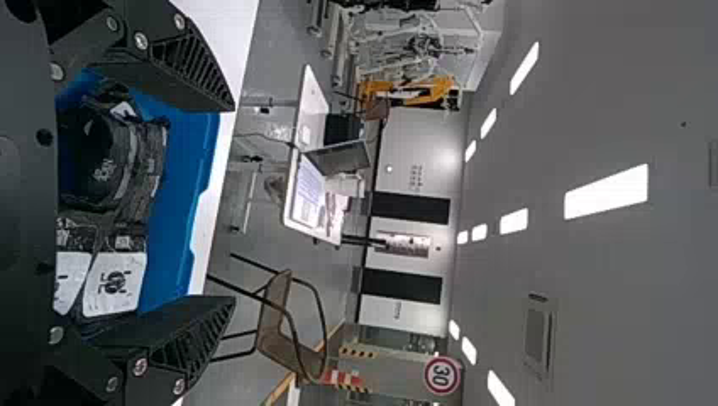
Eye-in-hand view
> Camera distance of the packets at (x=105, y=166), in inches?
14.5 inches
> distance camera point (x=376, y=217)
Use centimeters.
921.1 centimeters
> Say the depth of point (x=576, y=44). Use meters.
3.951 meters
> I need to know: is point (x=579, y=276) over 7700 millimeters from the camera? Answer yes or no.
No
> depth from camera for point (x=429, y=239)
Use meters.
9.095 meters
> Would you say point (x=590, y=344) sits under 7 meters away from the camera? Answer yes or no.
Yes
